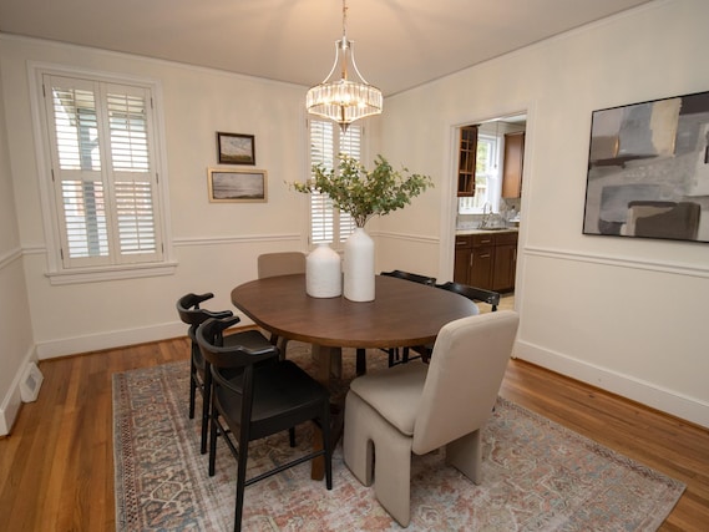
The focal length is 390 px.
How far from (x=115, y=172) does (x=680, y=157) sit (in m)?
4.14

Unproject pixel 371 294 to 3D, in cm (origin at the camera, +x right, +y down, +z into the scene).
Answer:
(10, 16, 221)

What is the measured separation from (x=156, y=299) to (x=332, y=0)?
294 cm

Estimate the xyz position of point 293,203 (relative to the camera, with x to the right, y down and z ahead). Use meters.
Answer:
(-0.68, -0.69, 4.33)

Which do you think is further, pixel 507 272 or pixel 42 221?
pixel 507 272

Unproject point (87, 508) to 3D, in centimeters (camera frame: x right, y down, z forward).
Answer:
(-118, 108, 171)

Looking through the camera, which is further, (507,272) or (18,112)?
(507,272)

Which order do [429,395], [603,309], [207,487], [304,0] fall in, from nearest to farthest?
[429,395], [207,487], [304,0], [603,309]

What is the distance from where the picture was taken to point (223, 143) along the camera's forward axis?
3.83 m

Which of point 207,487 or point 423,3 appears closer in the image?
point 207,487

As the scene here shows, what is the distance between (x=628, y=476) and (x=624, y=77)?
2.40 metres

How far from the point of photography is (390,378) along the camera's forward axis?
74.0 inches

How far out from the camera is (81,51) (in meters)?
3.14

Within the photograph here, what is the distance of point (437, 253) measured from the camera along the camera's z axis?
4116mm

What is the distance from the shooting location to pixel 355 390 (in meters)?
1.80

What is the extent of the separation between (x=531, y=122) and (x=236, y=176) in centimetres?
275

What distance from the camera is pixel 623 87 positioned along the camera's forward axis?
8.48 feet

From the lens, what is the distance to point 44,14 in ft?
8.48

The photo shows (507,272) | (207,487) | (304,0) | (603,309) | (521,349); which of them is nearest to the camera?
(207,487)

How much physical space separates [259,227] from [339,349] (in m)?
2.11

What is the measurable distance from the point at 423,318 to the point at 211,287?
274cm

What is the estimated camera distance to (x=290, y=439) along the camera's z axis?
215cm

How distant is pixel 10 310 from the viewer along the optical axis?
8.67 feet
